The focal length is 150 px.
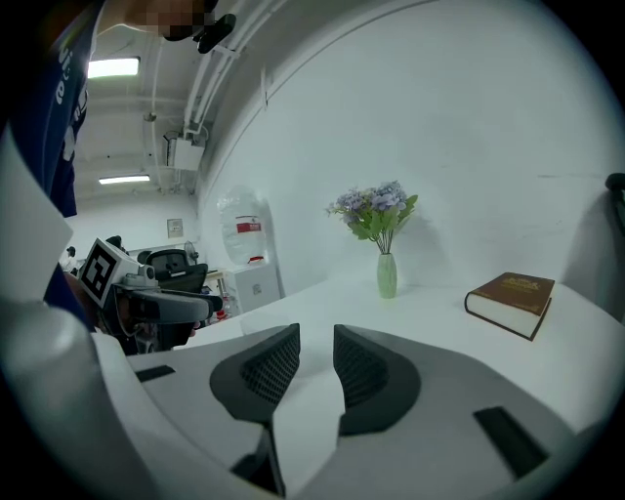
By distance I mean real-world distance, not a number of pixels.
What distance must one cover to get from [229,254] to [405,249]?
1035 millimetres

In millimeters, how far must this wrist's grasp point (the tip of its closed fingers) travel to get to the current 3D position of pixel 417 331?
261

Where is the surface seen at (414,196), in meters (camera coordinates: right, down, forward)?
(0.266, -0.148, 0.335)

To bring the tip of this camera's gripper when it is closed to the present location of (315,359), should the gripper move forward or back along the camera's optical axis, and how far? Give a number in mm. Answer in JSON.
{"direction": "forward", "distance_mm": 103}

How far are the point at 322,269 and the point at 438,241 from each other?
0.512m

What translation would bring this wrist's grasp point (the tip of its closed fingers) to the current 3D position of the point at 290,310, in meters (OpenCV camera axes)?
(-0.064, 0.119, 0.310)

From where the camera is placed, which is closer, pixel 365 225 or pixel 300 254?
pixel 365 225

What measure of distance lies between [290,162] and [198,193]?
4501 millimetres

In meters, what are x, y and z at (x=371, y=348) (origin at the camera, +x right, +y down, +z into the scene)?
(0.030, 0.051, 0.067)

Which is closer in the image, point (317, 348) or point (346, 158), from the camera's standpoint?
point (317, 348)

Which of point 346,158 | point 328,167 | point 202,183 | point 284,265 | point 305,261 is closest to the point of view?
point 346,158

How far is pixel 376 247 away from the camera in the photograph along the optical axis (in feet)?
1.747

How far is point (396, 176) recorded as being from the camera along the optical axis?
445 mm

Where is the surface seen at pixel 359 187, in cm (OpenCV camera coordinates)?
(18.1, -26.0, 54.6)

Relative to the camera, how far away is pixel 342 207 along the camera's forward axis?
13.56 inches

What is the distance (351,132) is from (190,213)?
17.875 ft

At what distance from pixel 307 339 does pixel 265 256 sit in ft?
2.848

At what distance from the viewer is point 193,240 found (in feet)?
13.177

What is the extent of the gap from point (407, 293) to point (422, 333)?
0.685ft

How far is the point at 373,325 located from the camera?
0.285 meters

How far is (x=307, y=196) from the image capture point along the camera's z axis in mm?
746

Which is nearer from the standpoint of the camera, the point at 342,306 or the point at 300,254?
the point at 342,306

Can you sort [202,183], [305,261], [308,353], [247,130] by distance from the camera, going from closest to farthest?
[308,353] → [305,261] → [247,130] → [202,183]

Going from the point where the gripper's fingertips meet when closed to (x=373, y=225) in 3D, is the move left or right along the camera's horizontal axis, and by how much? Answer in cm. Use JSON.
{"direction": "right", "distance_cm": 15.4}

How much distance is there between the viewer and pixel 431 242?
0.403 metres

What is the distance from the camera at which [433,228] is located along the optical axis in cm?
39.4

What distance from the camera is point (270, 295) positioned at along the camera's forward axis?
38.72 inches
